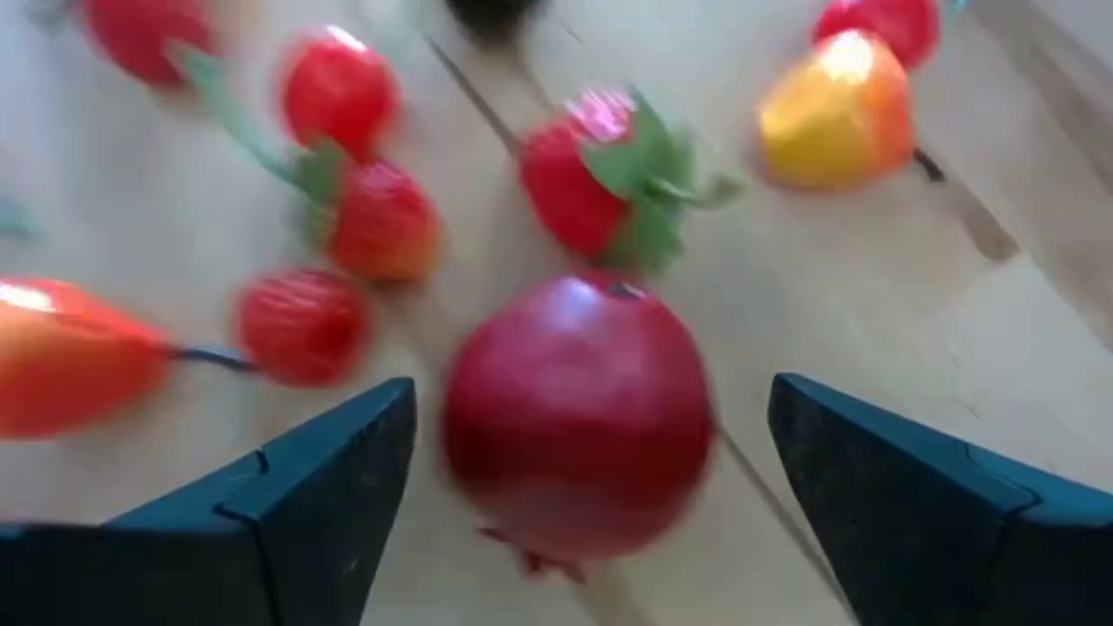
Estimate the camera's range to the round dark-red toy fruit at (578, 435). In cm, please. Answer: It's about 8.0 centimetres away.
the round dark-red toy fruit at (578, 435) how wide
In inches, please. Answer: Around 1.7 inches across.
